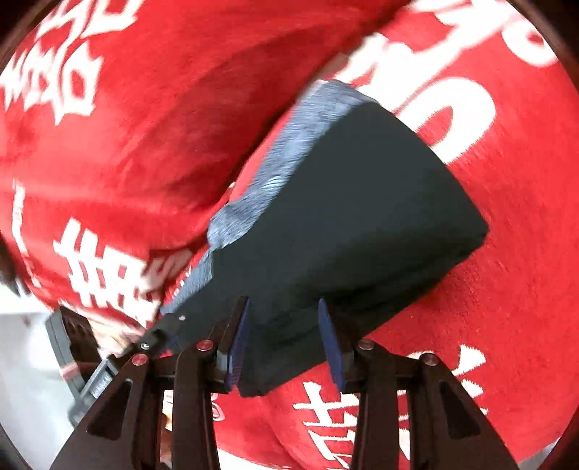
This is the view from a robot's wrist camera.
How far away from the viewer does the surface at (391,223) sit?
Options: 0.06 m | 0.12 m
0.12 m
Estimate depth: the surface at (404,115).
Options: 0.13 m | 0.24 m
0.13 m
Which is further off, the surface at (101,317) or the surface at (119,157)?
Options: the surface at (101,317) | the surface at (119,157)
the surface at (101,317)
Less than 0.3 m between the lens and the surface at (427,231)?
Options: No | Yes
Yes
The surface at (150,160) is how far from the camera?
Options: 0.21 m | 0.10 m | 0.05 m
0.21 m
